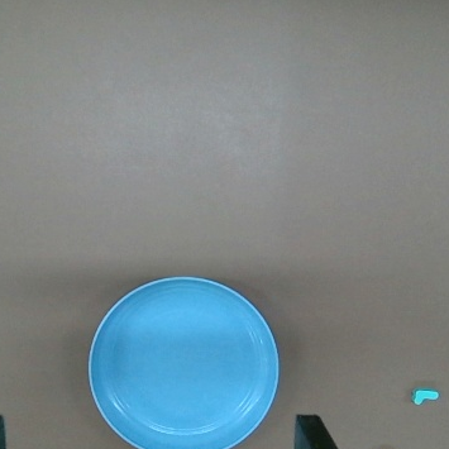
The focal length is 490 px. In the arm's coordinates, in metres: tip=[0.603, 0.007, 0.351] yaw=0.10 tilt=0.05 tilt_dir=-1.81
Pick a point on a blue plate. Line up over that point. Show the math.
Blue plate: at (182, 361)
Where the gripper would land: (178, 254)
Offset right in the image ≈ 0.002 m
Offset up in the image ≈ -0.116 m
Image right, in the arm's axes = (cos(yaw), sin(yaw)) = (cos(0.10), sin(0.10)) = (0.995, 0.100)
Image up, in the arm's axes = (-sin(yaw), cos(yaw)) = (-0.100, 0.995)
Move = offset right × image right + offset up × image up = 0.002 × (0.995, 0.100) + (-0.116) × (-0.100, 0.995) = (0.014, -0.115) m
Target = tip + move = (0.603, 0.007) + (0.014, -0.115) = (0.617, -0.108) m
Length of the move = √(0.014² + (-0.115)²) = 0.116 m
Lined up before moving (within 0.02 m)? 0.116 ≥ 0.02, so no
